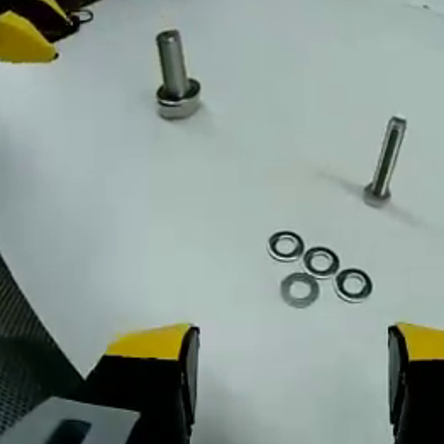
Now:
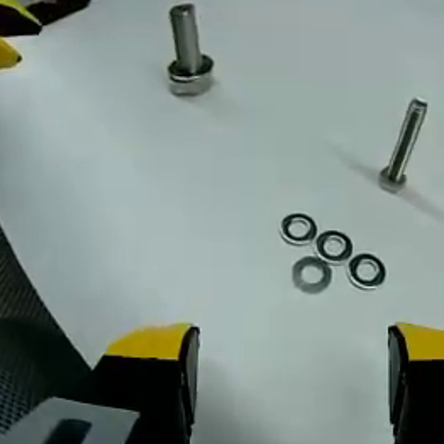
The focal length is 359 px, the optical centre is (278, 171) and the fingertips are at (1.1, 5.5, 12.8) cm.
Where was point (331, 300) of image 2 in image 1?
[319, 314]
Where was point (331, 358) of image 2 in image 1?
[323, 369]
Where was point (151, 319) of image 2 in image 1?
[147, 325]
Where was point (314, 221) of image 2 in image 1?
[301, 238]
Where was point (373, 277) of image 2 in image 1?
[360, 290]
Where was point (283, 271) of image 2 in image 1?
[272, 287]
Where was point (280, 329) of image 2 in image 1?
[272, 341]
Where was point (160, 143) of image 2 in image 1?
[148, 165]
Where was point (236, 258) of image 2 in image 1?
[226, 274]
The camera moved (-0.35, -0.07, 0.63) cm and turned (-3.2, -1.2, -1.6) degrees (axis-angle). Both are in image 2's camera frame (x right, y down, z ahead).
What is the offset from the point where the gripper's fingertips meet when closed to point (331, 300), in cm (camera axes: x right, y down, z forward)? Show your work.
Match in image 1: (319, 314)
Lens distortion: too large to triangulate
Depth by eye ≈ 16.4 cm
Right of the camera ≈ 2.5 cm
Down from the camera ≈ 6.3 cm
From the fingertips = (right, down, depth) − fingertips = (2.5, 6.3, 16.4) − (1.1, 5.5, 12.8) = (1.4, 0.8, 3.6) cm
If I closed now, would that point be between the fingertips? no
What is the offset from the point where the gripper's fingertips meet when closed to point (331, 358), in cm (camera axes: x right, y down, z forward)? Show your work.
Match in image 1: (323, 369)
Lens distortion: too large to triangulate
Depth by eye ≈ 14.5 cm
Right of the camera ≈ 2.4 cm
Down from the camera ≈ 8.5 cm
From the fingertips = (right, down, depth) − fingertips = (2.4, 8.5, 14.5) − (1.1, 5.5, 12.8) = (1.3, 3.0, 1.7) cm
If I closed now, would that point be between the fingertips? no
